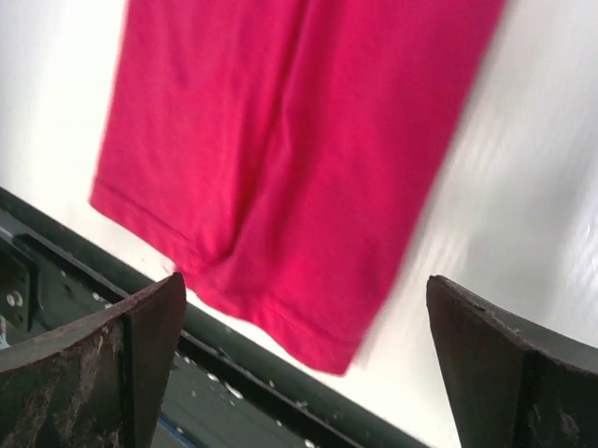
### What distance separates the surface at (223, 422) from the camera?
10.5 inches

### what depth is the surface at (473, 85) at
6.3 inches

### Estimate the distance between the camera and the surface at (149, 399).
4.5 inches

### Distance from camera: which is greater, the surface at (21, 416) or the surface at (380, 413)?
the surface at (380, 413)

